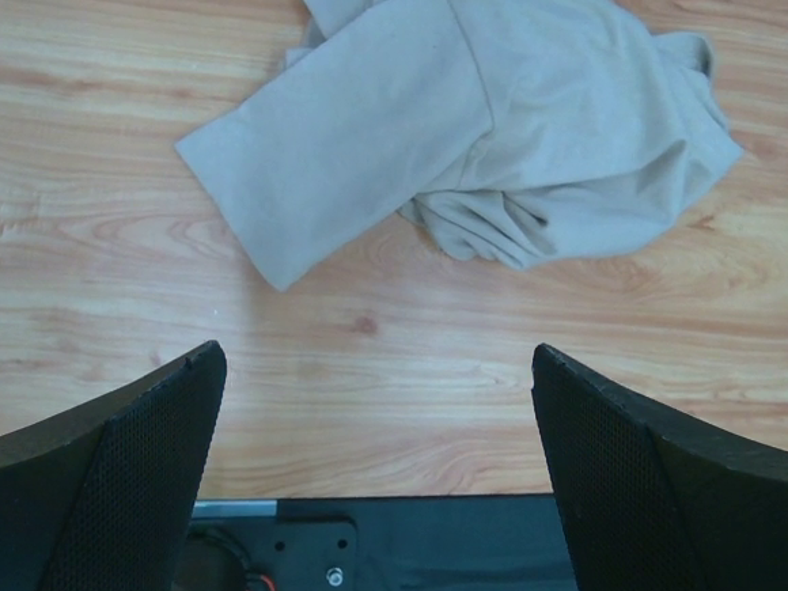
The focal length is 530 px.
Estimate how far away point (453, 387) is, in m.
0.36
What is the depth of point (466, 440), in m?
0.36
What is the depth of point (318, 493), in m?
0.35
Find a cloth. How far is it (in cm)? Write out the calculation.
Pixel: (476, 95)
Edges: (196, 130), (710, 86)
Apparent span = sqrt((710 - 196)**2 + (130 - 86)**2) = 516 px
Physical span ~ 32.3 cm
Depth = focal length * physical span / apparent span = 530 * 32.3 / 516 = 33.2 cm
